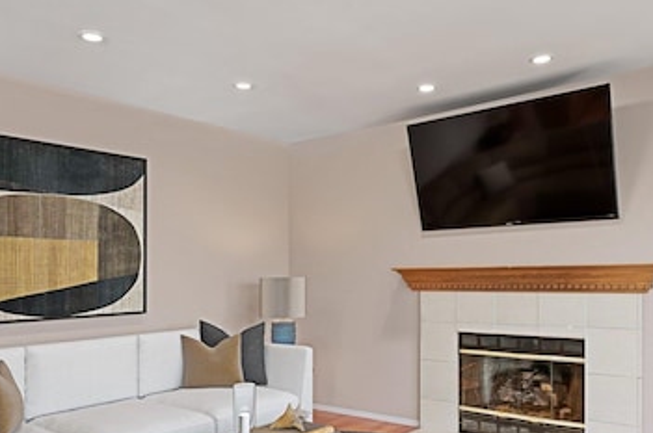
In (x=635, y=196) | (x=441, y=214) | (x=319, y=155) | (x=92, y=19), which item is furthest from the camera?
(x=319, y=155)

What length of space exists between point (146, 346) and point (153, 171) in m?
1.36

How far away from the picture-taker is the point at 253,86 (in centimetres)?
424

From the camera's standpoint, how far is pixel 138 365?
13.2 feet

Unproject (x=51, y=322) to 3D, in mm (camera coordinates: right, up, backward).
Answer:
(-1794, -698, -4044)

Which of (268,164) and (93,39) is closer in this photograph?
(93,39)

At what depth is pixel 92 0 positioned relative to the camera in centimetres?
295

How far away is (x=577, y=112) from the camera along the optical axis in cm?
395

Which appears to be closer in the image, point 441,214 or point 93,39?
point 93,39

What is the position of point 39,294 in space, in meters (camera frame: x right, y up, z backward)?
(-1.83, -0.51, -3.98)

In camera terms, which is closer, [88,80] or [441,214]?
[88,80]

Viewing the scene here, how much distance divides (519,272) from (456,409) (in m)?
1.21

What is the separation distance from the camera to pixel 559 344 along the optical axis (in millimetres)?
4265

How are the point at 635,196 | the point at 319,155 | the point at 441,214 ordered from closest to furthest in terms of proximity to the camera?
the point at 635,196, the point at 441,214, the point at 319,155

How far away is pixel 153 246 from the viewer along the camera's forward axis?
468 centimetres

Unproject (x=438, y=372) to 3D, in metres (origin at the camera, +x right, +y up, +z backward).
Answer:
(0.89, -1.25, -4.82)

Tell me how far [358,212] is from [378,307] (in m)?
0.85

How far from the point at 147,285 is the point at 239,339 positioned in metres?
0.87

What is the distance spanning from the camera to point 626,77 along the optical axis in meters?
4.03

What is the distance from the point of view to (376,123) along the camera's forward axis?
5.27 metres

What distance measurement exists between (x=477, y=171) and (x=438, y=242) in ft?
2.32

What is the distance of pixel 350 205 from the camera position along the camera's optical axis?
18.0 feet

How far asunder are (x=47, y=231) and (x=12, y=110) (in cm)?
78
